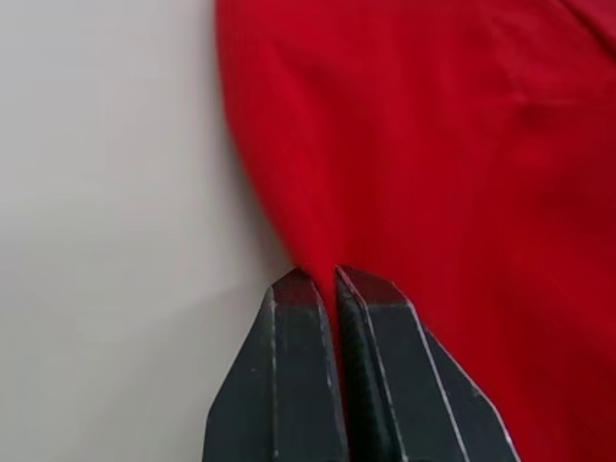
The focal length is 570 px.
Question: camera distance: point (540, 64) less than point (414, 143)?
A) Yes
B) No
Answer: B

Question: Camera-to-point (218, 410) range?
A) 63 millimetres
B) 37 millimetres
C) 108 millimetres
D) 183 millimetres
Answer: A

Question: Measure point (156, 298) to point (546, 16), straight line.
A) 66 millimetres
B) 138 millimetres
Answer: B

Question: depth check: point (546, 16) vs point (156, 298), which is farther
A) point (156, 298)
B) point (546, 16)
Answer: B

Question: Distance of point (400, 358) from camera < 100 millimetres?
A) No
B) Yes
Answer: B

